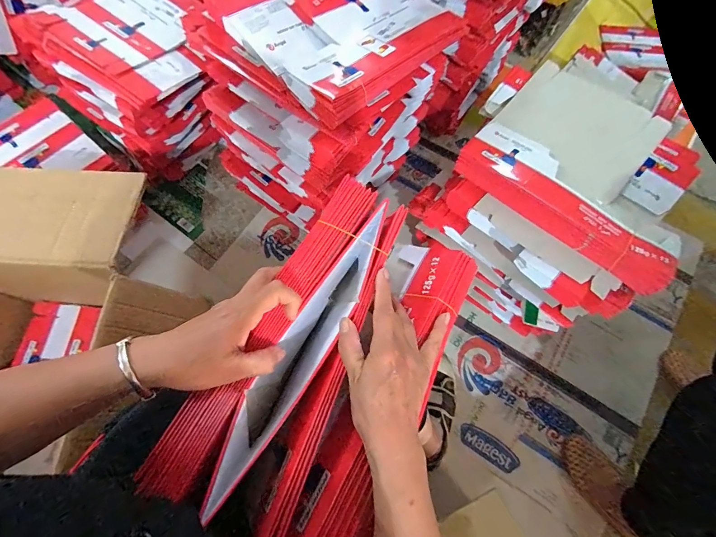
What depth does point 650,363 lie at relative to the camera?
81.0 cm

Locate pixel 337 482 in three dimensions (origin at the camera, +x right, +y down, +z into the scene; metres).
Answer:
(-0.019, 0.197, 0.313)

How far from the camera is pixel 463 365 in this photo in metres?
0.829

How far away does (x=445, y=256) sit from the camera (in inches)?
15.65

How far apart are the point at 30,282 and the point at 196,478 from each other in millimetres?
754

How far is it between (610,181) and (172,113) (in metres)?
0.967

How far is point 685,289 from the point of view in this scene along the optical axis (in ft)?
3.049

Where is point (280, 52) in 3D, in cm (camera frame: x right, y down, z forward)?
(-12.3, -34.0, 53.5)

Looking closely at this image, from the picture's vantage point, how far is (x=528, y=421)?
2.599 feet

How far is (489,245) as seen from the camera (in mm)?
628

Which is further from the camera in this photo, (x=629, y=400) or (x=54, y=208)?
(x=629, y=400)

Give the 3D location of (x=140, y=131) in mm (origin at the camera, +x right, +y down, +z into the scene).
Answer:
(-544, -342, 851)

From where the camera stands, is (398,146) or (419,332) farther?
(398,146)

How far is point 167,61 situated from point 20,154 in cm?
44.6

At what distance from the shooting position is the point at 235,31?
52.5 centimetres

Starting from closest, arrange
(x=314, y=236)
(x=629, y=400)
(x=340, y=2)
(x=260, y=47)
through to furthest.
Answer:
1. (x=314, y=236)
2. (x=260, y=47)
3. (x=340, y=2)
4. (x=629, y=400)

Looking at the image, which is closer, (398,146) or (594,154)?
(594,154)

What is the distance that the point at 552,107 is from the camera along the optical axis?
0.625m

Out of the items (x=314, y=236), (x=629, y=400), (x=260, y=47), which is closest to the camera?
(x=314, y=236)

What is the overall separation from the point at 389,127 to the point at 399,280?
37.0 centimetres

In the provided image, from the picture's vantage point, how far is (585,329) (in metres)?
0.864

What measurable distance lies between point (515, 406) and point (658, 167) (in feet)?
1.848

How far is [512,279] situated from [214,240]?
2.498 ft
